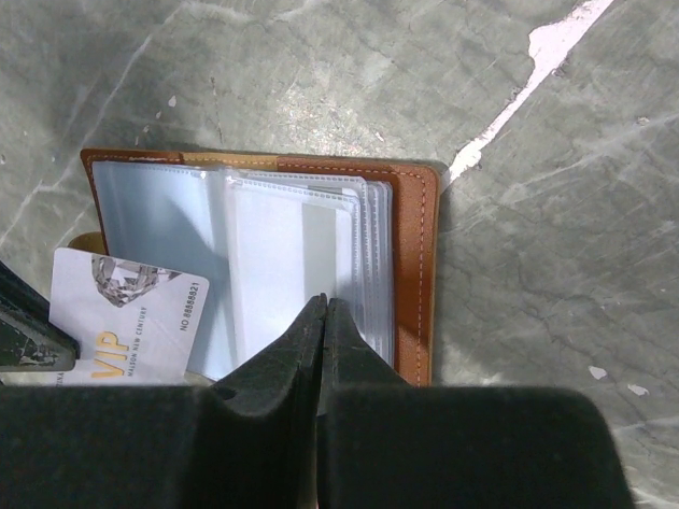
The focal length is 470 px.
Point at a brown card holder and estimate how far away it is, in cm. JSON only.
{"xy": [411, 178], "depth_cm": 14.0}
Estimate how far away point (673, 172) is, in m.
0.11
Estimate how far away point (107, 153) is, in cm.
19.4
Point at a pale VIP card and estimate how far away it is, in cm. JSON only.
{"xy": [126, 304], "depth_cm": 17.9}
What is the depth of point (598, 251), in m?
0.12
